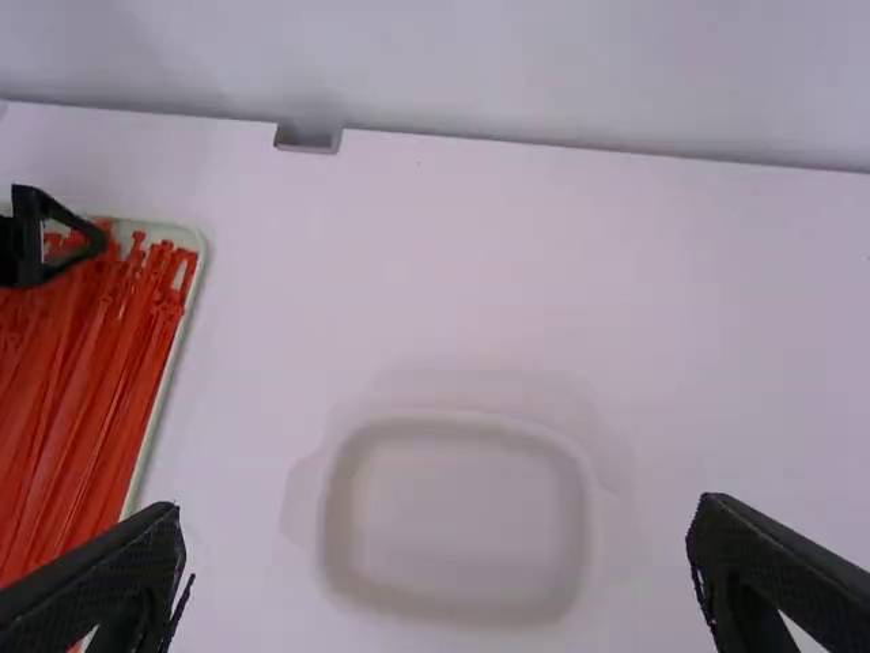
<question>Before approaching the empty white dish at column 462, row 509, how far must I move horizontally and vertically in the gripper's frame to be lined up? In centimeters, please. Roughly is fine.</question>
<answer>2 centimeters to the right and 22 centimeters down.</answer>
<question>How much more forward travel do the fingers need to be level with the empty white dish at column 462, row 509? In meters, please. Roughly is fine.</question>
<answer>0.23 meters.</answer>
